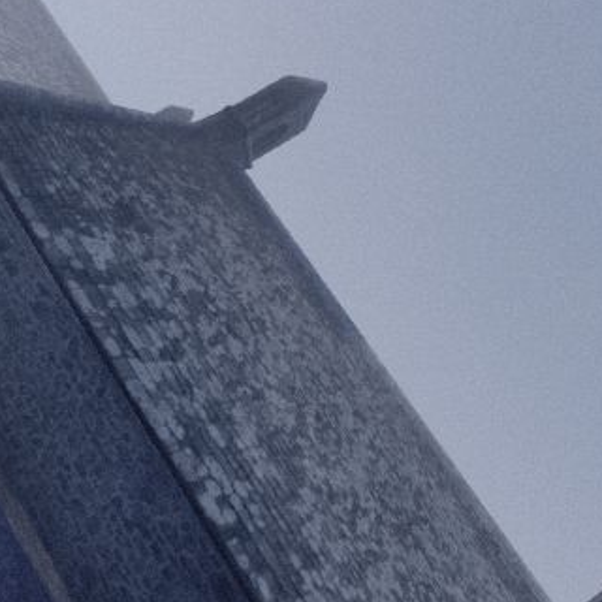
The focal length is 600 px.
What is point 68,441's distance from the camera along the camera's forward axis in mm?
11191

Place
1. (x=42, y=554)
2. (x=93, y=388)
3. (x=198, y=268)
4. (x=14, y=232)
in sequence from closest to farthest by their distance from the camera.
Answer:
(x=42, y=554)
(x=93, y=388)
(x=14, y=232)
(x=198, y=268)

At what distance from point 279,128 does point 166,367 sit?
11.9 m

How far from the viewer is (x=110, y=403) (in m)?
11.5

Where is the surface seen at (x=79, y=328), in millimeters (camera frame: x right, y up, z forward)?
(-4534, -581, 11979)

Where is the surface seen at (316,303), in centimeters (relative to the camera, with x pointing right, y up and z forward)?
(41, -16, 1846)

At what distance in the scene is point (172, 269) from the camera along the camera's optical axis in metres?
14.7

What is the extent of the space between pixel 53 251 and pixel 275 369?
19.1ft

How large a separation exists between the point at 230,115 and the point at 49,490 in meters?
13.6

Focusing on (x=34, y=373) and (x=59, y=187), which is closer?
(x=34, y=373)

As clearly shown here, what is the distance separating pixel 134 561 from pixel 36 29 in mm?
39543

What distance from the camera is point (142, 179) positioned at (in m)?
16.3

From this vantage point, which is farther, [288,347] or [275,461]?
[288,347]

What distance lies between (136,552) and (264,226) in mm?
11213

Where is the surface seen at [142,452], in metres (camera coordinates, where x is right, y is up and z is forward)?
(-3.10, -2.94, 11.19)

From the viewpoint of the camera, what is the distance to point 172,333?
43.4ft

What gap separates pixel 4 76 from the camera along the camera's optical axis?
34.4m

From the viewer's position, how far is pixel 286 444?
13376mm

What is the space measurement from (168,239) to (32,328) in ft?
14.8

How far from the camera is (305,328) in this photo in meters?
17.1

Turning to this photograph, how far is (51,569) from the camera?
10222 millimetres

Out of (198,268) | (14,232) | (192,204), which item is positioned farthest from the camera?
(192,204)
